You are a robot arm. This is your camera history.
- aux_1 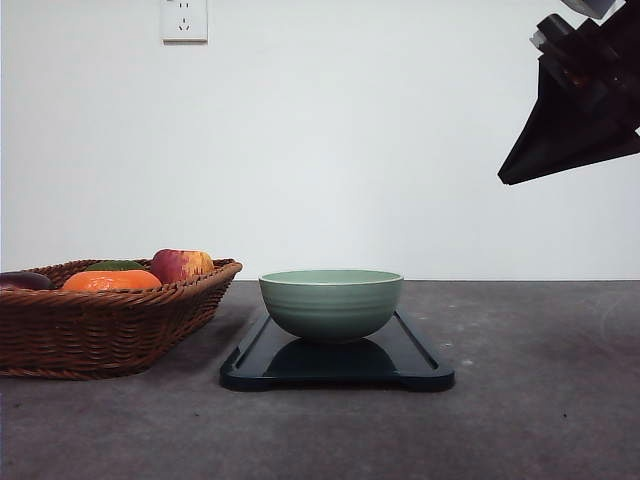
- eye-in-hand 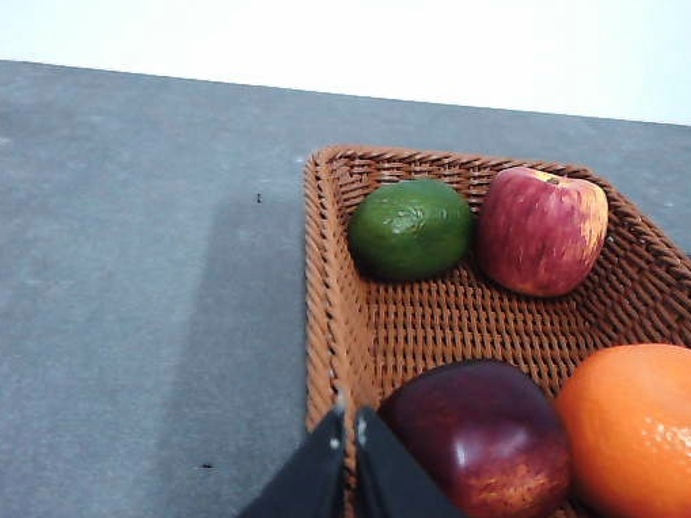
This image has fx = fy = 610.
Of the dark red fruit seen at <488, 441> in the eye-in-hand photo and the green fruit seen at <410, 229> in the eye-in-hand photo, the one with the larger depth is the green fruit.
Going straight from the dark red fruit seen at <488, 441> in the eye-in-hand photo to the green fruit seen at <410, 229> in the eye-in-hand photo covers 162mm.
